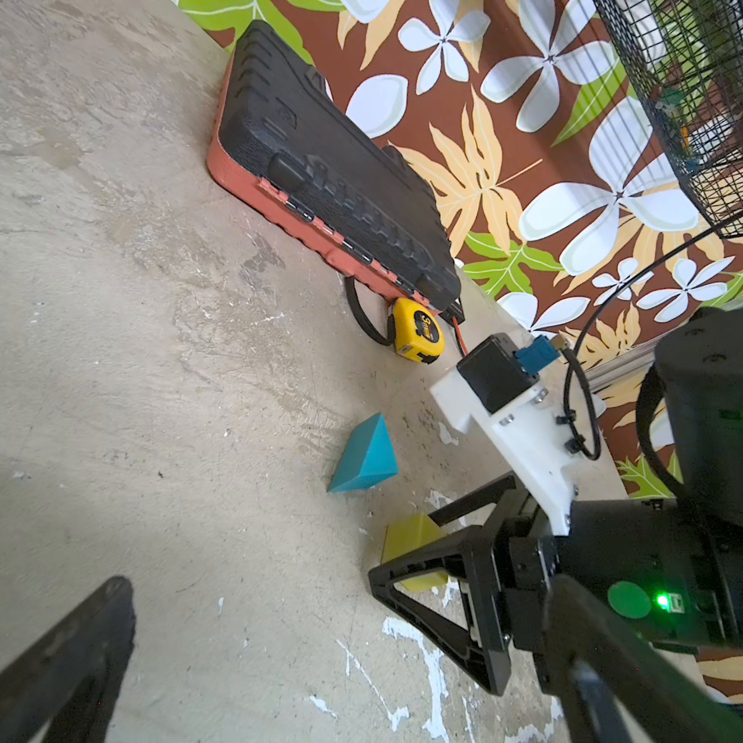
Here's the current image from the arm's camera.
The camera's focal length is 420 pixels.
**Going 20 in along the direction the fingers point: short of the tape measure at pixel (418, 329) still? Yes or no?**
No

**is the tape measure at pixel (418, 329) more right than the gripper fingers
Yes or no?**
Yes

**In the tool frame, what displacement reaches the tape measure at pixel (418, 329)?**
3.1 in to the right, 2.3 in down, 12.0 in forward

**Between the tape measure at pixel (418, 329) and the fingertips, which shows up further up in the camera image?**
The tape measure at pixel (418, 329)

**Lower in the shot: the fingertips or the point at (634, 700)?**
The point at (634, 700)

